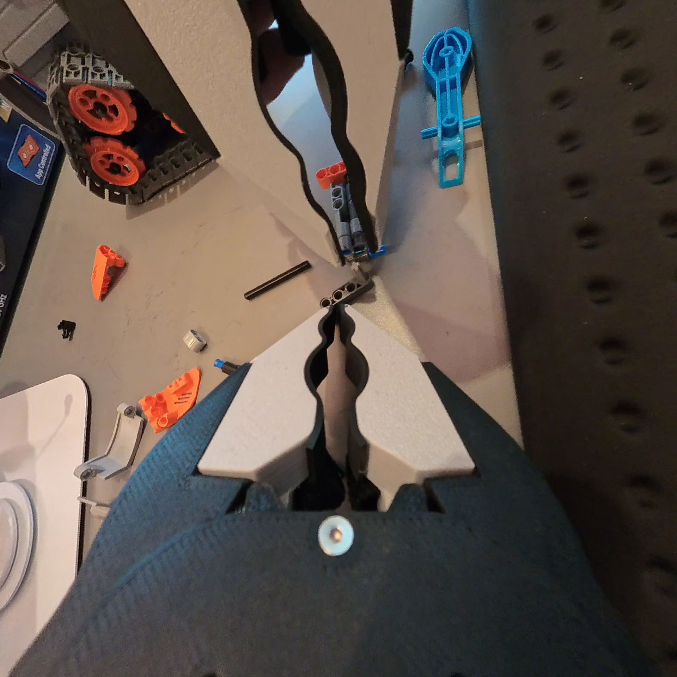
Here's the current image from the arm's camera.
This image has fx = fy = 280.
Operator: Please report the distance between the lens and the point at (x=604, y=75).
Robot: approx. 11.7 cm
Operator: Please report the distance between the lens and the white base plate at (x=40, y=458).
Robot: approx. 21.5 cm
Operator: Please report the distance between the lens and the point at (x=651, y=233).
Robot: approx. 10.0 cm
